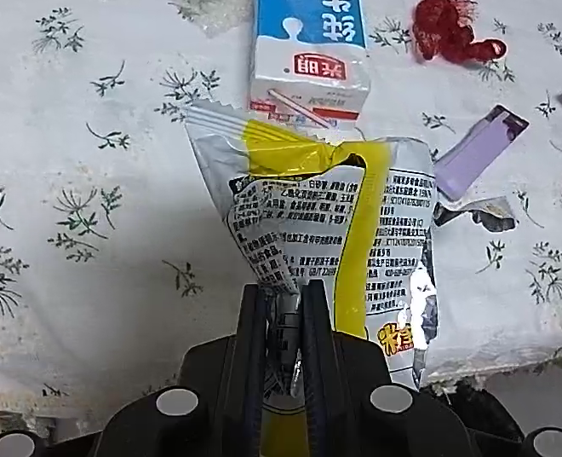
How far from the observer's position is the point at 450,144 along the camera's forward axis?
32.5cm

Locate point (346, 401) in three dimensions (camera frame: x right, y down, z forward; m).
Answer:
(0.011, 0.029, 0.084)

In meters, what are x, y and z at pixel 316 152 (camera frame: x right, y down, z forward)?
(0.009, -0.019, 0.129)

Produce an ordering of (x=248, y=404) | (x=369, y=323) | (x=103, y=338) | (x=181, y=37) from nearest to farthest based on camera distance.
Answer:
(x=248, y=404) < (x=369, y=323) < (x=103, y=338) < (x=181, y=37)

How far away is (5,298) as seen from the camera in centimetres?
23.0

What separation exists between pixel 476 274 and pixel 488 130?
0.10 metres

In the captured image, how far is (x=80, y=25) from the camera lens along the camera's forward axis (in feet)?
1.02

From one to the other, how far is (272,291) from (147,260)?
14.4cm

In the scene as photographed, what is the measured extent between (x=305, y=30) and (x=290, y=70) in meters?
0.04

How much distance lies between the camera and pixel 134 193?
0.886 feet

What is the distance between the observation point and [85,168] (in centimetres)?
27.0

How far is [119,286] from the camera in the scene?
0.25 metres

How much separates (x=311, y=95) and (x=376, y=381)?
21.4 cm

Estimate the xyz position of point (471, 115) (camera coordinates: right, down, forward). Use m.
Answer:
(0.132, -0.076, 0.340)

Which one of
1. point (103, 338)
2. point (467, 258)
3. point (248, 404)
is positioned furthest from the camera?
point (467, 258)

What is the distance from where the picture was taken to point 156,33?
0.32 m

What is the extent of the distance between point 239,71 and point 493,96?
0.608 feet

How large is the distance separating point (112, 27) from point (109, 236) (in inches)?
5.94

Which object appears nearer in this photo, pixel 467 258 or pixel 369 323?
pixel 369 323

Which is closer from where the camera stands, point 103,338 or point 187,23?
point 103,338

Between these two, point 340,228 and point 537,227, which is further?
point 537,227

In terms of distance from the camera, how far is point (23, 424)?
249 millimetres

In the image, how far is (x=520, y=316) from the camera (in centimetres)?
27.6
